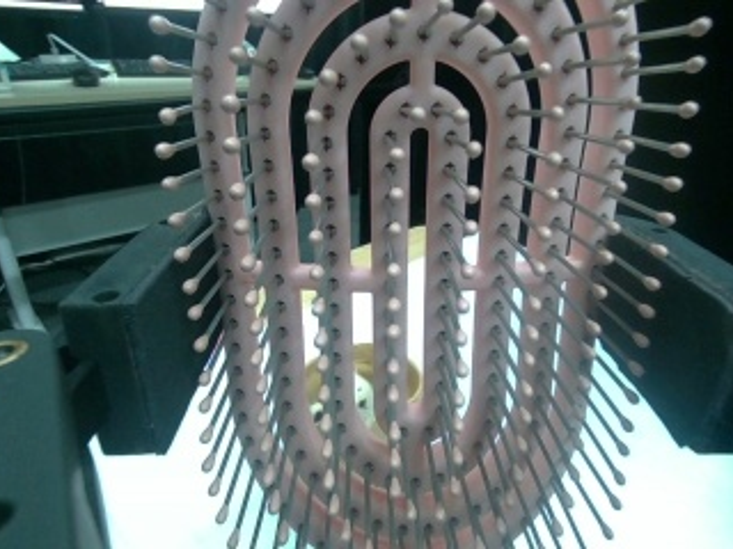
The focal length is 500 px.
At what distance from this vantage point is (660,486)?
32.3 centimetres

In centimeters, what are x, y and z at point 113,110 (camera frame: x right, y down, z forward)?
(-50.6, -32.8, 100.7)

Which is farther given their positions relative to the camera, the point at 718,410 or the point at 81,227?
the point at 81,227

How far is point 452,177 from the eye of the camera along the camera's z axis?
93mm

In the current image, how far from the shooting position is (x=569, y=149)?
0.306 feet

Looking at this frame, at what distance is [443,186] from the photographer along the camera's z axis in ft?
0.309

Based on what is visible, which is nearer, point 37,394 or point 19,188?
point 37,394

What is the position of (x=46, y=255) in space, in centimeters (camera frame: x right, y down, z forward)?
(-113.7, -6.9, 179.9)

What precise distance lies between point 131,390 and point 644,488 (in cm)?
35.2

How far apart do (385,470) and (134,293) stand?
0.212ft

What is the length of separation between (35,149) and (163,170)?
1.266 ft

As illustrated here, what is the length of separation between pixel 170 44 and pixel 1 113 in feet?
2.780

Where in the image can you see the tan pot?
(367, 374)

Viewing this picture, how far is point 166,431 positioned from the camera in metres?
0.081

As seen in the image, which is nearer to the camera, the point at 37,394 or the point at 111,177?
the point at 37,394

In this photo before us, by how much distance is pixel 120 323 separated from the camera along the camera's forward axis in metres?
0.071

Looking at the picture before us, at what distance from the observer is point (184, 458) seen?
32.8 cm

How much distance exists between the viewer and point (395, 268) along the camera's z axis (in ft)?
0.313
